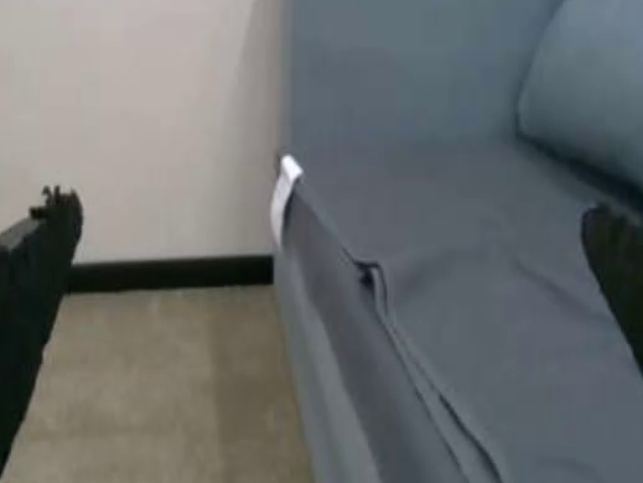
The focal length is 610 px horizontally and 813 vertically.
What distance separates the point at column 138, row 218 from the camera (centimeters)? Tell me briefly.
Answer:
Somewhere near 113.3cm.
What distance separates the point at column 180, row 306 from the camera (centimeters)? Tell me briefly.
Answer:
Somewhere near 114.1cm.
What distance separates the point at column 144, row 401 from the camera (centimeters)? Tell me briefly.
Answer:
Somewhere near 91.8cm.
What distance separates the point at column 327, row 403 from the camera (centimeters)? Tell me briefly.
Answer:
Somewhere near 61.0cm.
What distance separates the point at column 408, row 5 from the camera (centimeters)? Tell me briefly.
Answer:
Somewhere near 97.7cm.
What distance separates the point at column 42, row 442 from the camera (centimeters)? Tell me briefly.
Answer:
Somewhere near 82.7cm.
